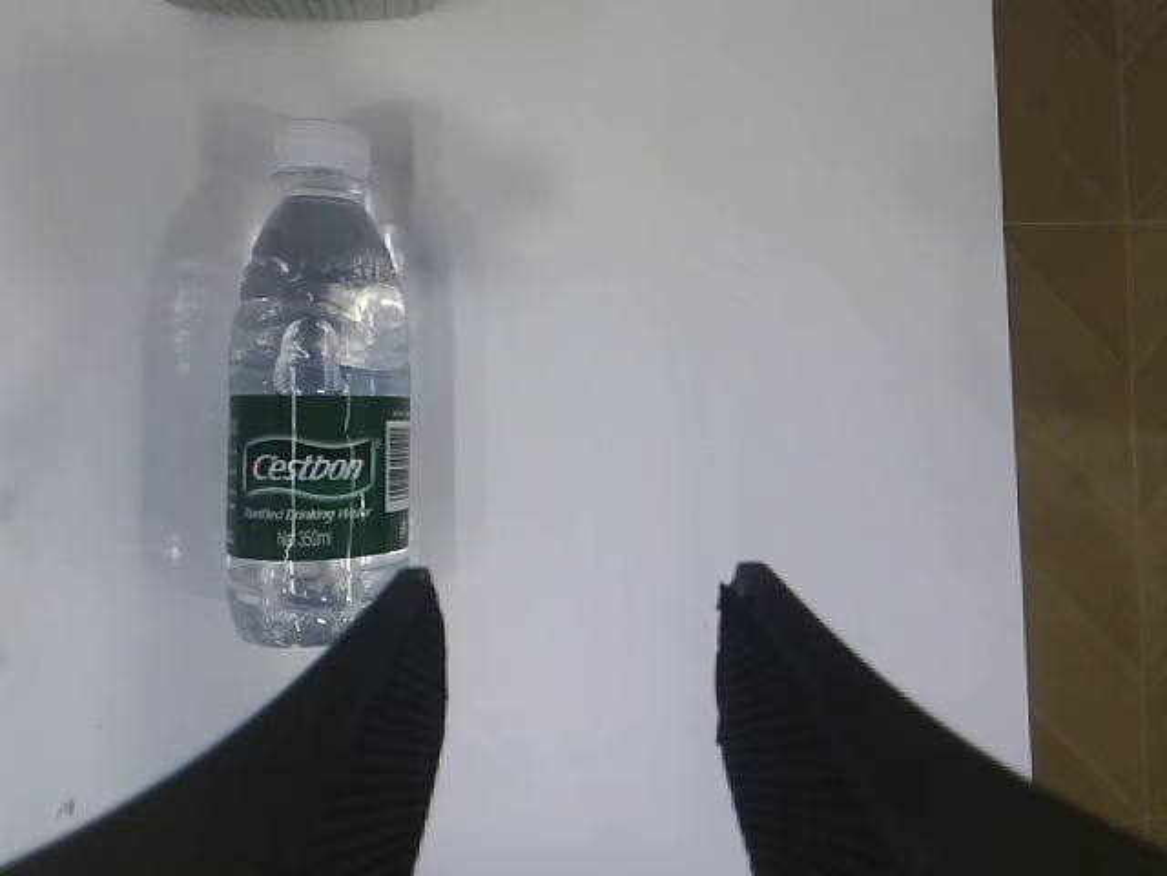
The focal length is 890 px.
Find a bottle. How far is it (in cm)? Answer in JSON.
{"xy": [318, 479], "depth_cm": 29.1}
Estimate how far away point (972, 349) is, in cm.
39.0
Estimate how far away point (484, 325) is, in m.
0.359
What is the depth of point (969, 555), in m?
0.389
